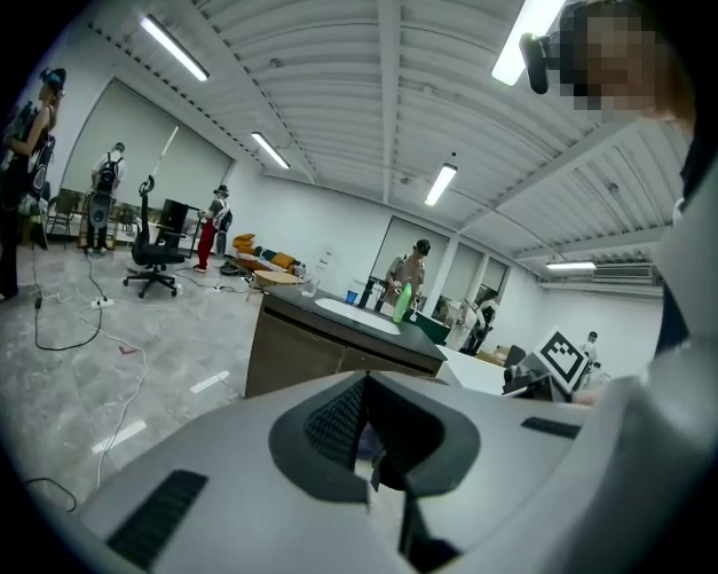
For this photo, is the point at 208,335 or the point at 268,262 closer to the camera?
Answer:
the point at 208,335
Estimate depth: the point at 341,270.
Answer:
13.9 feet
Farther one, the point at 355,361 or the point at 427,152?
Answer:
the point at 427,152
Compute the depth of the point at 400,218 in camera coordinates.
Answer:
13.4 feet
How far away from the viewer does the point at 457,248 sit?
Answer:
12.9 feet
